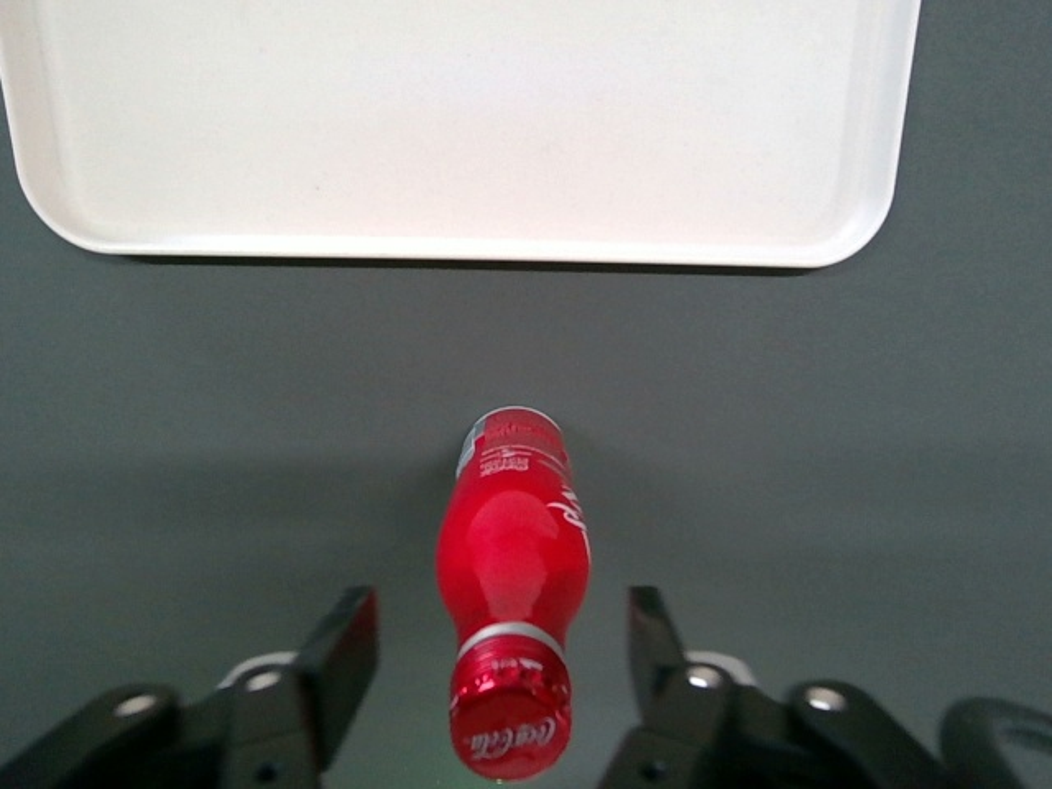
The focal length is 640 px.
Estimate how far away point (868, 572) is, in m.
0.341
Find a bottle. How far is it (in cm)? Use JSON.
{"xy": [513, 538], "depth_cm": 17.6}
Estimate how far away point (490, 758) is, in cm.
13.2
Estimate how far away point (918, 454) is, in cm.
32.6
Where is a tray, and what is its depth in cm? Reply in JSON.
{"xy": [454, 130], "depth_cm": 28.0}
